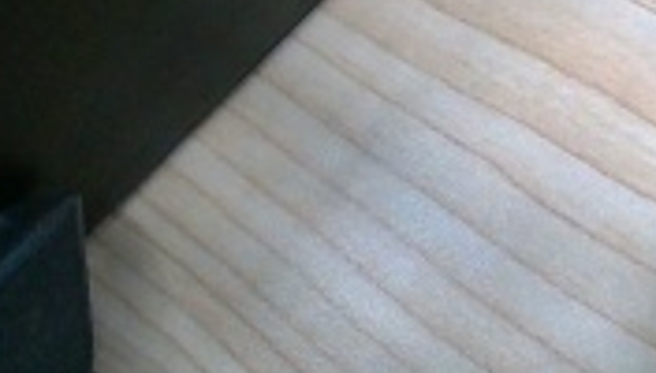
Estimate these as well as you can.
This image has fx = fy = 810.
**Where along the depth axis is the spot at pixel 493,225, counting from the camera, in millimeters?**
approx. 109 mm

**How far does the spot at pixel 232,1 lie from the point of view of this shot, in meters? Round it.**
approx. 0.10 m

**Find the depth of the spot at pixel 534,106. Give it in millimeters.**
approx. 118 mm

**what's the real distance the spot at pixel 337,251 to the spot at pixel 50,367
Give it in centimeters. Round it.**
approx. 4 cm

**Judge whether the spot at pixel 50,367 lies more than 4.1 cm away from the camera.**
yep

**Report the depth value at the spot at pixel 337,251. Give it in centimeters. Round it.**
approx. 11 cm

